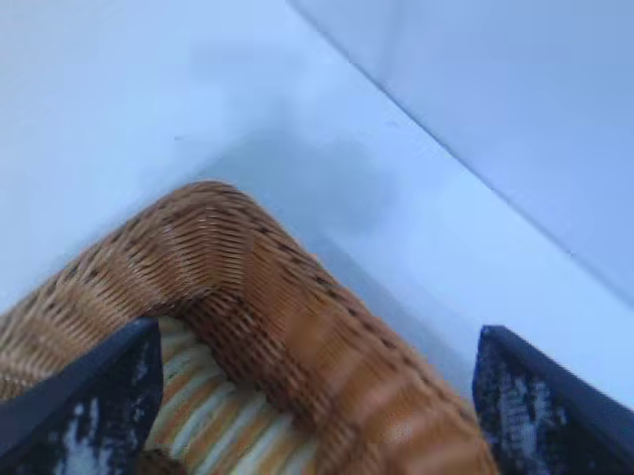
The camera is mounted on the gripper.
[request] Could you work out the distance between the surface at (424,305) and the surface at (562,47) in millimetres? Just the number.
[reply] 168
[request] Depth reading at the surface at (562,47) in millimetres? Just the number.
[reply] 286
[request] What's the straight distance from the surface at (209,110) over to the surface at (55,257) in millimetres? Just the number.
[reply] 152
